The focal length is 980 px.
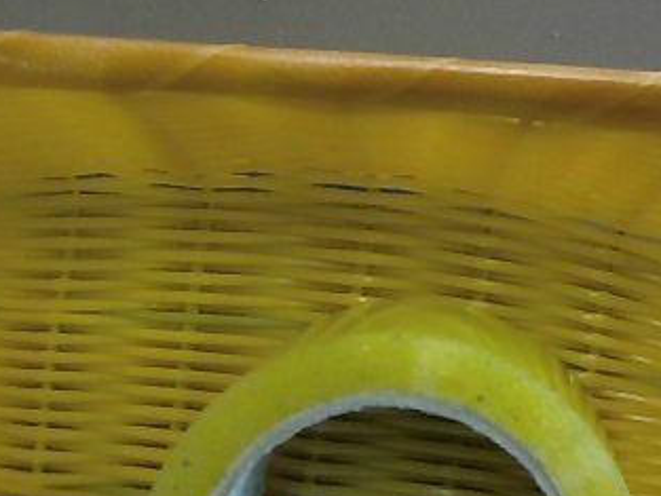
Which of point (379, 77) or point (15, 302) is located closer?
point (379, 77)

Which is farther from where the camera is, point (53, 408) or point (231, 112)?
point (53, 408)

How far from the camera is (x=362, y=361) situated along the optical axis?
209mm

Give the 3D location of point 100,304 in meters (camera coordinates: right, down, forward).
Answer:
(-0.060, 0.014, 0.271)

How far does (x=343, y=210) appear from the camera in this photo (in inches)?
10.10

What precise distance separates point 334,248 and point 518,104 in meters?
0.082

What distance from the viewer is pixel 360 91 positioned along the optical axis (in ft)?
0.643

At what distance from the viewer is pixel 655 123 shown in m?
0.189

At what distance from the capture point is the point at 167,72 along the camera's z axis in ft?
0.662

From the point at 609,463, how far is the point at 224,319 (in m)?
0.108

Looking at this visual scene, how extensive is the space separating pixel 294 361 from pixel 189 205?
0.230 ft

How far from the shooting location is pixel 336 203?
0.257 meters

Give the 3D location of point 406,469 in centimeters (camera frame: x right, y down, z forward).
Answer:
(2.0, 5.7, 25.8)

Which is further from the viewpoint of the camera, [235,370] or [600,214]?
[235,370]

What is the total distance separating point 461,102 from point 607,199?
0.186ft

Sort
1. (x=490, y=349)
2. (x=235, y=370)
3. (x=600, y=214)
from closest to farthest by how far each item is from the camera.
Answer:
1. (x=490, y=349)
2. (x=600, y=214)
3. (x=235, y=370)

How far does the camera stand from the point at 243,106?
20.8 cm

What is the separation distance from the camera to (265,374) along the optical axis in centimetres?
21.3

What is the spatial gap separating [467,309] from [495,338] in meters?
0.016

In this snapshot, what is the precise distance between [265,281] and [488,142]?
0.079m

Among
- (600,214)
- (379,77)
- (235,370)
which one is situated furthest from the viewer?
(235,370)

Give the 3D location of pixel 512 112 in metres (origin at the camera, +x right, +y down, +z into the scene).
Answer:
(0.037, -0.027, 0.194)

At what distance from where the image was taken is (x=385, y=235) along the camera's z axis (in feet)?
0.836
